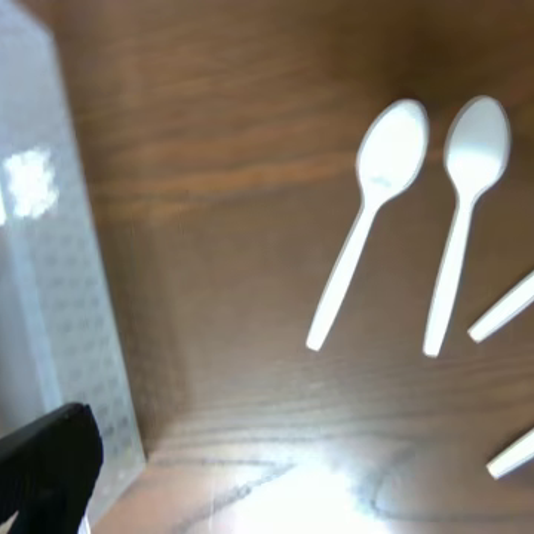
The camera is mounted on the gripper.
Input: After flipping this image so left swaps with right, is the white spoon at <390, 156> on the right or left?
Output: left
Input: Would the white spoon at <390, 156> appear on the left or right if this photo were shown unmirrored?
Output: right
